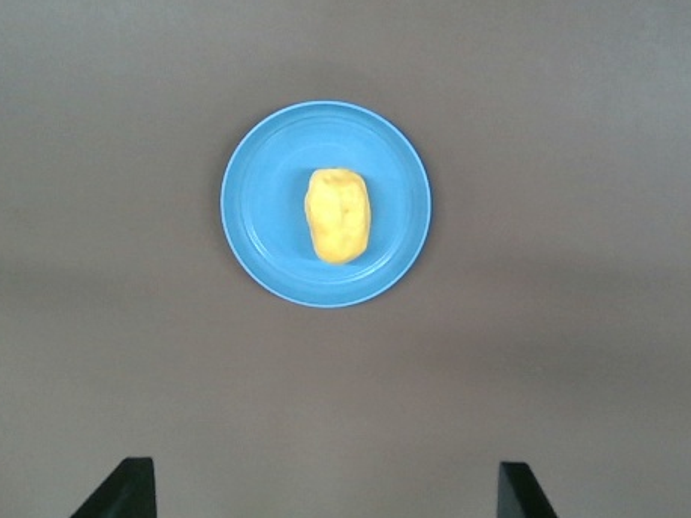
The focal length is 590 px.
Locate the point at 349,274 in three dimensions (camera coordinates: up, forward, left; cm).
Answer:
(-1.5, 58.8, -0.4)

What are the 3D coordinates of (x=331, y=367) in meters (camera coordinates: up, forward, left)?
(-0.116, 0.626, 0.015)

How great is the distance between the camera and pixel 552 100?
21.56 inches

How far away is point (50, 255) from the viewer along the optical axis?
0.599 metres

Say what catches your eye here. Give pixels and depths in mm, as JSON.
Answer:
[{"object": "plate", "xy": [260, 201], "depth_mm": 575}, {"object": "potato", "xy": [337, 213], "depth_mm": 533}]

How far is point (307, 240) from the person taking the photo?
0.585 meters

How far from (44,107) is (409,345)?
426mm

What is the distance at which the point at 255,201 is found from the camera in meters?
0.574

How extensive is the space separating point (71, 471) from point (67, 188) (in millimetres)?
323

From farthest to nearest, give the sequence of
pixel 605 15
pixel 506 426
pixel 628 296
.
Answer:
pixel 506 426, pixel 628 296, pixel 605 15

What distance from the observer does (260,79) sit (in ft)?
1.801

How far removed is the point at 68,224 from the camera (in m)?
0.590

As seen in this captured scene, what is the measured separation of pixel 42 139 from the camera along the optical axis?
0.568m

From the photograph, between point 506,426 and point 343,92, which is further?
point 506,426

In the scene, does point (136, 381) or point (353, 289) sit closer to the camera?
point (353, 289)

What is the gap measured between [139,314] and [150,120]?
0.199 meters

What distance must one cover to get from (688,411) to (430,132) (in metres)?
0.427

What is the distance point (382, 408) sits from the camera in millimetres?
638
